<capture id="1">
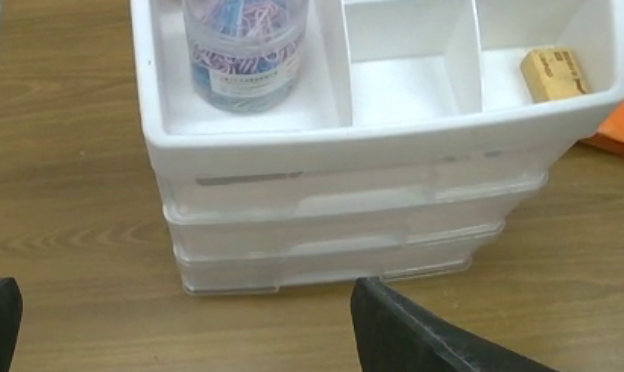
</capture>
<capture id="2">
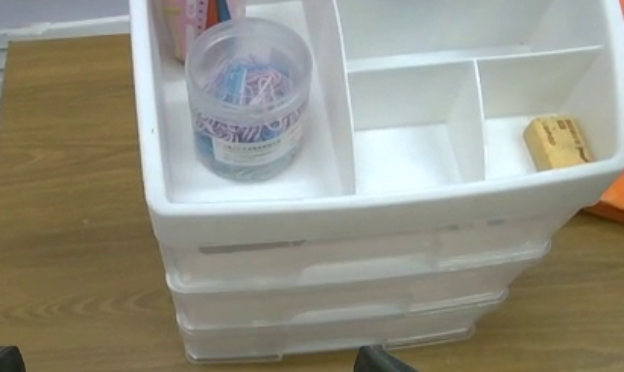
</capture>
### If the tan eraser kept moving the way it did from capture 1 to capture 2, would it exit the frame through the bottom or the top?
the bottom

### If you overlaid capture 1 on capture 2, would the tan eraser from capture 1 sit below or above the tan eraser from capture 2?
above

